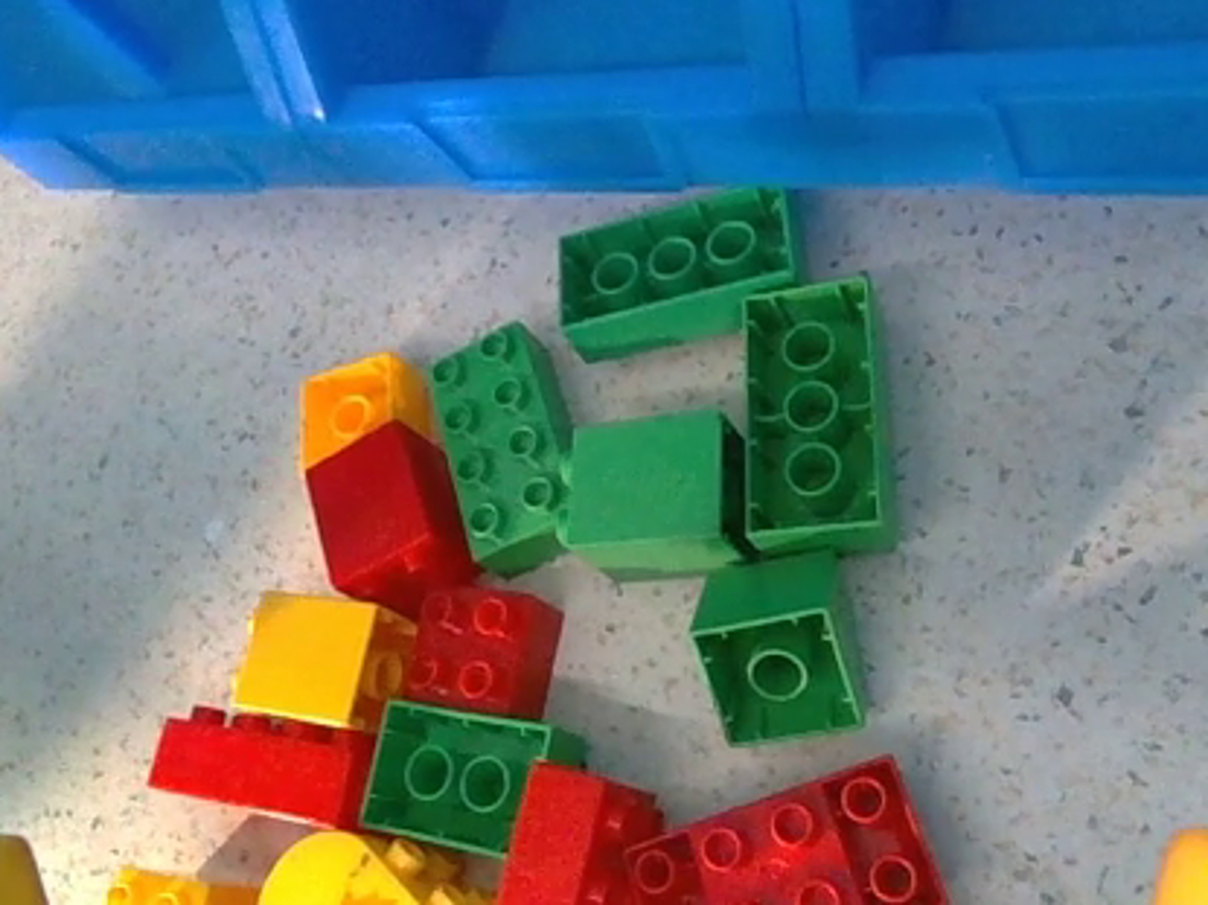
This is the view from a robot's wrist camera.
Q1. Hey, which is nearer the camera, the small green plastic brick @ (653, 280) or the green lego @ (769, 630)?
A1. The green lego

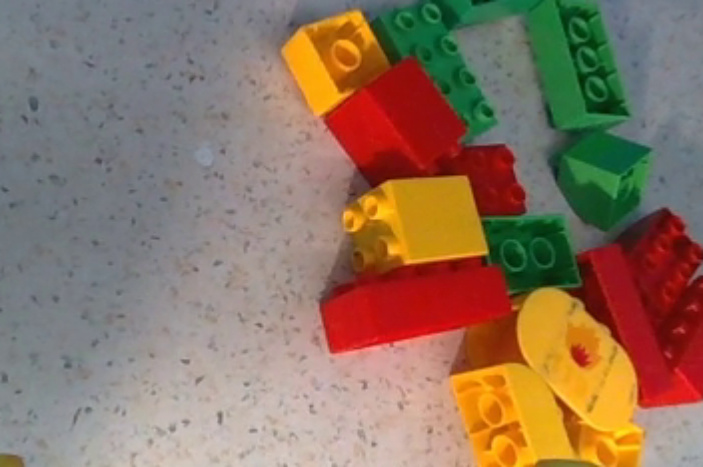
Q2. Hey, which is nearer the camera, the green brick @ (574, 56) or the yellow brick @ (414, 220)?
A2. The yellow brick

